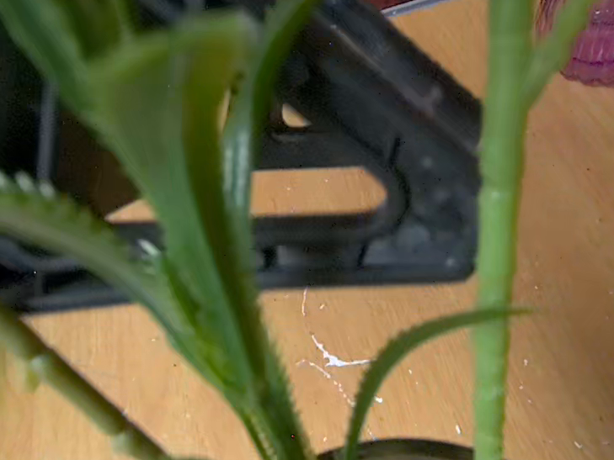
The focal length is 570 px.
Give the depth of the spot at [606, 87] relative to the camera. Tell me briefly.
Around 46.7 centimetres.
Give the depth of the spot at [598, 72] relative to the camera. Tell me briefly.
Around 46.2 centimetres.
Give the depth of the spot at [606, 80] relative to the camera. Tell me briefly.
Around 46.4 centimetres.
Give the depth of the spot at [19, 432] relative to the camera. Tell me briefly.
Around 36.9 centimetres.
